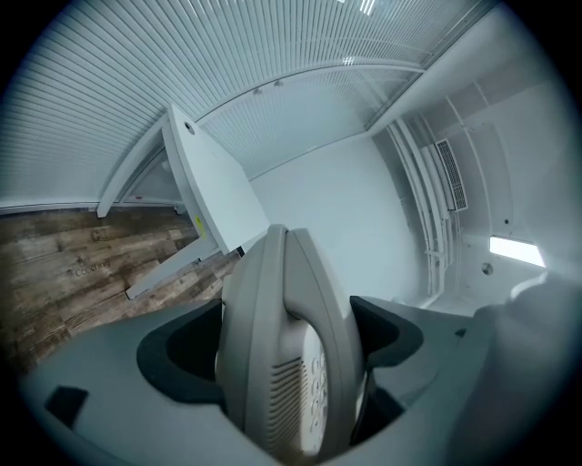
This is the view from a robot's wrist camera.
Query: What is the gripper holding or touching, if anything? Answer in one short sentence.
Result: The gripper doesn't appear to be holding or touching anything.
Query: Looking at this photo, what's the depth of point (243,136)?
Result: 760mm.
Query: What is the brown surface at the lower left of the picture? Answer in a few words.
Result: a wood-look floor
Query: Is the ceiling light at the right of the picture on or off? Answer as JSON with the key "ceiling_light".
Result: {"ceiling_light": "on"}
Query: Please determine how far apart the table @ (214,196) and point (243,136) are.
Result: 618mm.
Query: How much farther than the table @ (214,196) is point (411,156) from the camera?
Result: 995mm.
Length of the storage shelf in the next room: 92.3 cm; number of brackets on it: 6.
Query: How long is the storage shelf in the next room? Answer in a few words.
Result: 92.3 cm
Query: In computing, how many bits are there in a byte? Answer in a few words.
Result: eight bits
